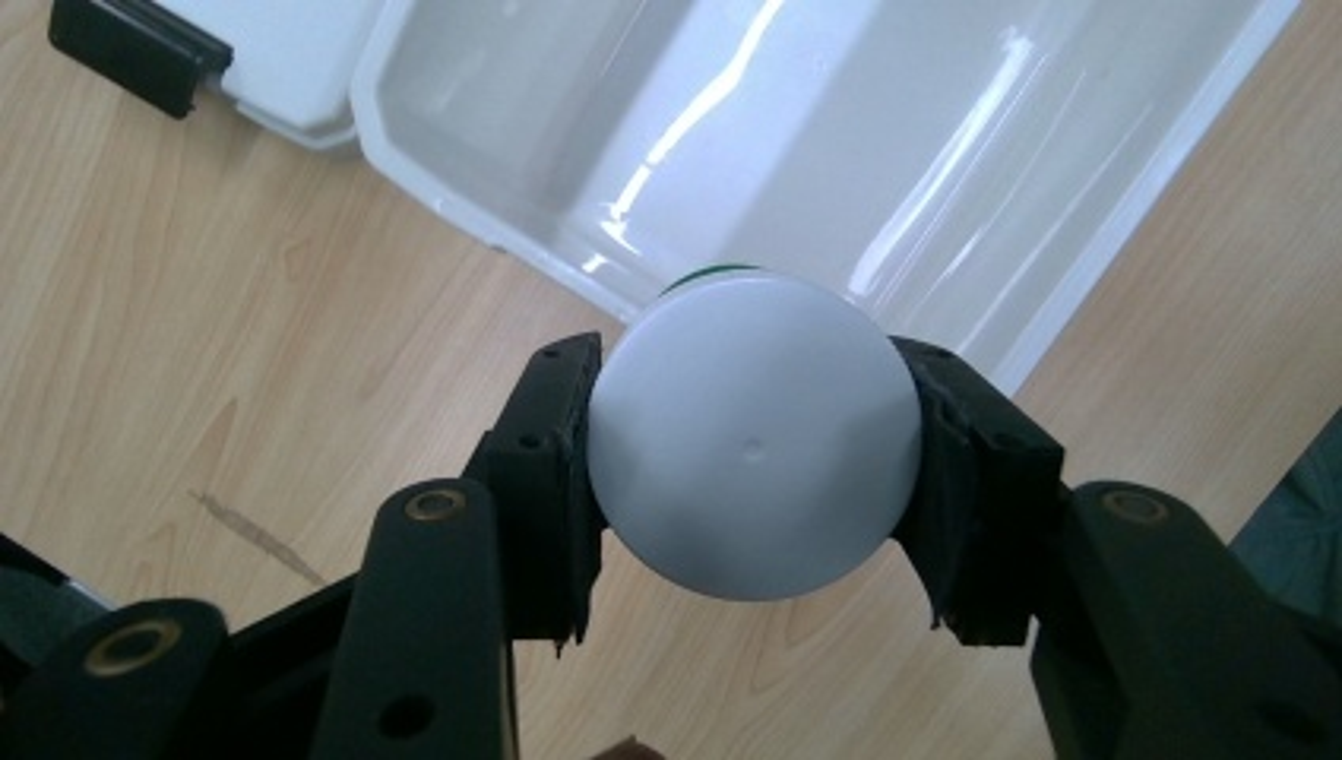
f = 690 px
To bring the round white cap at [758, 422] into the middle of the view after focusing on the dark scratch, should I tell the operator to pan left or right?
right
Using a heat-style depth colormap where near is light and far is dark, would the round white cap at [758, 422] or the dark scratch be the darker patch? Answer the round white cap at [758, 422] or the dark scratch.
the dark scratch
If the two objects switched spots, which would shift left in the camera's view, the round white cap at [758, 422] or the dark scratch?
the round white cap
Rebuilding this photo as paper cutout layers, should the dark scratch be placed in front of the round white cap at [758, 422]?
no
